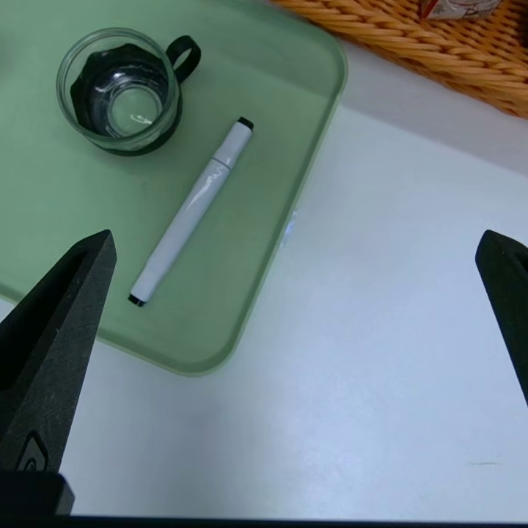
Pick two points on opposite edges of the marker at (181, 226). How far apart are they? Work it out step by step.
True size ≈ 15.1 cm
Edge pixels: (133, 302), (249, 121)
Size in pixels = √((249 − 133)² + (302 − 121)²) = 215 px
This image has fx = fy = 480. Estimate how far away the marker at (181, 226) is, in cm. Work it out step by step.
Depth = focal length × true size ÷ size in pixels = 480 × 15.1 ÷ 215 = 33.7 cm
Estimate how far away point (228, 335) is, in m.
0.34
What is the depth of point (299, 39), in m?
0.35
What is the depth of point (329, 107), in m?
0.35
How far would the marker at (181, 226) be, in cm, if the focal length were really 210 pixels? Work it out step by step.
Depth = focal length × true size ÷ size in pixels = 210 × 15.1 ÷ 215 = 14.7 cm
